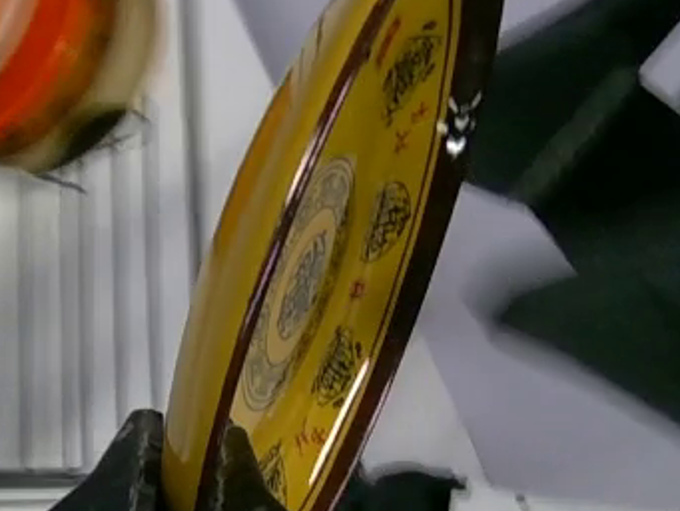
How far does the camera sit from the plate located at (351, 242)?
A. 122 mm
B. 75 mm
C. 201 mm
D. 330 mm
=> C. 201 mm
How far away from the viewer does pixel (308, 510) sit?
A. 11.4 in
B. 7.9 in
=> B. 7.9 in
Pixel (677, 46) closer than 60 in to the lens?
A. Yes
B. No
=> A. Yes
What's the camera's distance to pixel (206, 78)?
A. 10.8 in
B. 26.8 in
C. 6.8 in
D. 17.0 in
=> B. 26.8 in
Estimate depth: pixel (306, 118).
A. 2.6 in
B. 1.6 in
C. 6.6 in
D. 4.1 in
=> D. 4.1 in
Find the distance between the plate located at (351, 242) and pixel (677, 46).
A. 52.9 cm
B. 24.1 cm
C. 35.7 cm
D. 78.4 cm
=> A. 52.9 cm
